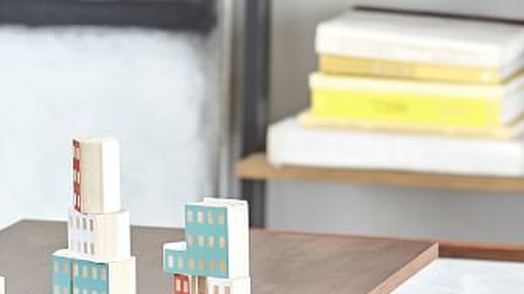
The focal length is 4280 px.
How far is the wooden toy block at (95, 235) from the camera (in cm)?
329.5
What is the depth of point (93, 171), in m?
3.283
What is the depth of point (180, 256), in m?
3.327
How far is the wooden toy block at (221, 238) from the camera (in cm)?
330.2
